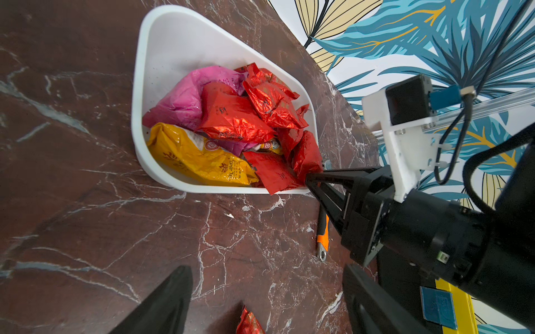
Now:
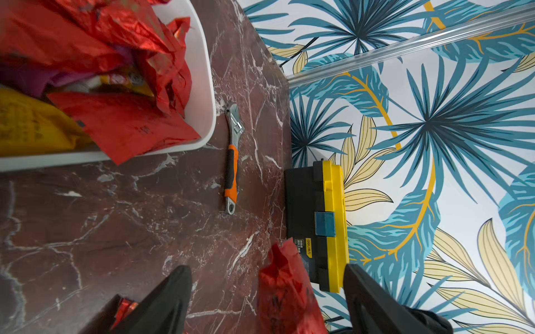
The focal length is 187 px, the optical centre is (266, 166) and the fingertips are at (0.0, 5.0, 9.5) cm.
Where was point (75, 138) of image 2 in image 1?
[250, 179]
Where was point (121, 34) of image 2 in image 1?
[279, 121]
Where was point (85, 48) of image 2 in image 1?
[263, 131]
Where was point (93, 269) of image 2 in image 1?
[232, 273]
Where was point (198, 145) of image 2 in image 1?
[305, 191]
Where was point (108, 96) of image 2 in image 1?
[265, 154]
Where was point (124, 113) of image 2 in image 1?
[272, 164]
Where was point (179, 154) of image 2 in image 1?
[286, 198]
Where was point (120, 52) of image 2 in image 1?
[275, 130]
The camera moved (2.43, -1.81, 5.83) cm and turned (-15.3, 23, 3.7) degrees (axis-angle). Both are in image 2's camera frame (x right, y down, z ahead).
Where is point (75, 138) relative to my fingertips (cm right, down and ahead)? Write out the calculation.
Match in image 1: (250, 179)
Lens distortion: small
Without the rotation = (250, 179) rotated by (15.3, -23, -3.7) degrees = (165, 130)
Disparity in x = 165 - 75 = 90 px
Pixels from centre = 165 - 266 = -101 px
Depth = (focal length × move right - pixels from centre × move ahead) / disparity = (187 × 2.43 - (-101) × 5.83) / 90 = (454.41 - (-588.83)) / 90 = 1043.24 / 90 = 11.6 cm
Right of the camera = (x - centre x) × depth / focal length = (75 - 266) × 11.6 / 187 = -11.8 cm
Down from the camera = (y - centre y) × depth / focal length = (138 - 166) × 11.6 / 187 = -1.7 cm
From the fingertips = (right, down, depth) - fingertips = (-11.8, -1.7, 11.6) - (0.0, 5.0, 9.5) = (-11.8, -6.7, 2.1) cm
Would closing now pinch that exact spot? no
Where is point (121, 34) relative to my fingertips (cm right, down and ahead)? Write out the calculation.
Match in image 1: (279, 121)
Lens distortion: small
Without the rotation = (279, 121) rotated by (15.3, -23, -3.7) degrees = (193, 59)
Disparity in x = 193 - 121 = 72 px
Pixels from centre = 193 - 266 = -73 px
Depth = (focal length × move right - pixels from centre × move ahead) / disparity = (187 × 2.43 - (-73) × 5.83) / 72 = (454.41 - (-425.59)) / 72 = 880 / 72 = 12.2 cm
Right of the camera ≈ -9.5 cm
Down from the camera ≈ -8.1 cm
From the fingertips = (right, down, depth) - fingertips = (-9.5, -8.1, 12.2) - (0.0, 5.0, 9.5) = (-9.5, -13.1, 2.7) cm
Would closing now pinch that exact spot? no
